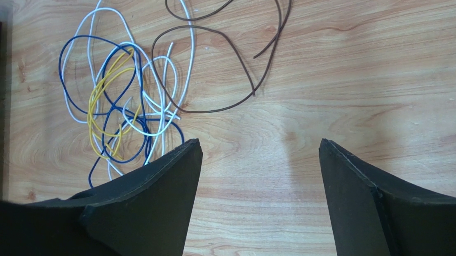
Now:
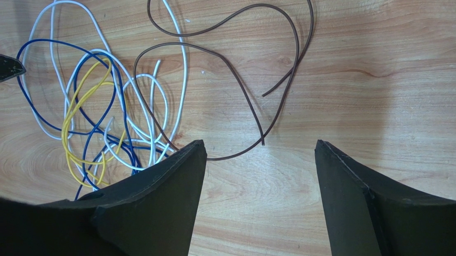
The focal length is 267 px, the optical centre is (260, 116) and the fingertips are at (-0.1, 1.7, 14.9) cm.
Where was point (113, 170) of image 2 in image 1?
[127, 145]
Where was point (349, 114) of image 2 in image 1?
[325, 64]
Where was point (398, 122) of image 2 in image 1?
[365, 64]
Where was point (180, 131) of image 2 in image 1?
[186, 101]
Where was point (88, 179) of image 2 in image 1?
[106, 152]
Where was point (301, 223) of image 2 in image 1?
[290, 170]
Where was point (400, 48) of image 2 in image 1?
[360, 5]
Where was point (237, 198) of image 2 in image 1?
[234, 154]
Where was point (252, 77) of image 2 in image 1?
[246, 46]
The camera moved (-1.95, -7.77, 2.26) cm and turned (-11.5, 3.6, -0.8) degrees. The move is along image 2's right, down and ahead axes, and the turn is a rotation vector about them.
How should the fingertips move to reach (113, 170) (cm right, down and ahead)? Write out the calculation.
Same point in image 1: (127, 145)
Lens distortion: small
Without the rotation = (127, 145) rotated by (11.5, -3.6, 0.8) degrees = (105, 89)
Shift in y = 89 - 170 = -81 px
Pixels from centre = 89 - 116 = -27 px
Depth = (focal length · move down - pixels from centre · move ahead) / shift = (267 · (-7.77) - (-27) · 2.26) / (-81) = (-2074.59 - (-61.02)) / (-81) = -2013.57 / (-81) = 24.9 cm
Right of the camera = (x - centre x) · depth / focal length = (113 - 260) · 24.9 / 267 = -13.7 cm
Down from the camera = (y - centre y) · depth / focal length = (170 - 116) · 24.9 / 267 = 5.0 cm
Offset = (right, down, depth) - fingertips = (-13.7, 5.0, 24.9) - (-0.1, 1.7, 14.9) = (-13.6, 3.3, 10.0) cm
Between the fingers? no
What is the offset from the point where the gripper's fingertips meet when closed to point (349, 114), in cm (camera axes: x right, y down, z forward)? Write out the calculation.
Same point in image 1: (325, 64)
Lens distortion: small
Without the rotation = (325, 64) rotated by (11.5, -3.6, 0.8) degrees = (312, 7)
Shift in y = 7 - 114 = -107 px
Pixels from centre = 7 - 116 = -109 px
Depth = (focal length · move down - pixels from centre · move ahead) / shift = (267 · (-7.77) - (-109) · 2.26) / (-107) = (-2074.59 - (-246.34)) / (-107) = -1828.25 / (-107) = 17.1 cm
Right of the camera = (x - centre x) · depth / focal length = (349 - 260) · 17.1 / 267 = 5.7 cm
Down from the camera = (y - centre y) · depth / focal length = (114 - 116) · 17.1 / 267 = -0.1 cm
Offset = (right, down, depth) - fingertips = (5.7, -0.1, 17.1) - (-0.1, 1.7, 14.9) = (5.8, -1.8, 2.2) cm
Between the fingers? no
